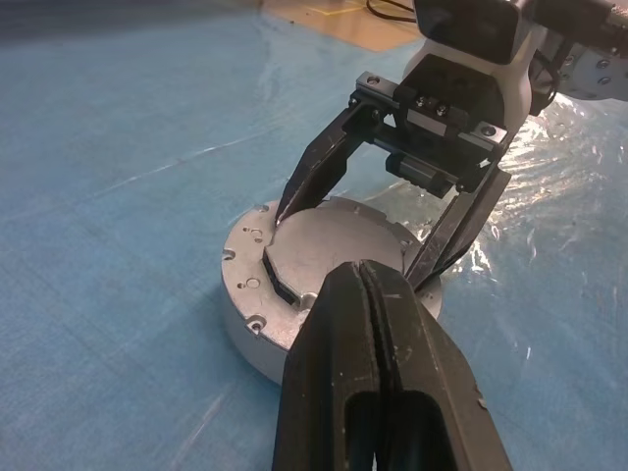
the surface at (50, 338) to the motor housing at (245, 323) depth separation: 2.2 cm.
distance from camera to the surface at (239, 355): 17.0 cm.
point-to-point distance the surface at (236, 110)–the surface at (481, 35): 24.8 cm.
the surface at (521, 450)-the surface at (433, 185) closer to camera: The surface at (521, 450).
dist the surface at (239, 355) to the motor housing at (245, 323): 3.7 cm.
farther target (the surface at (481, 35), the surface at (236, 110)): The surface at (236, 110).
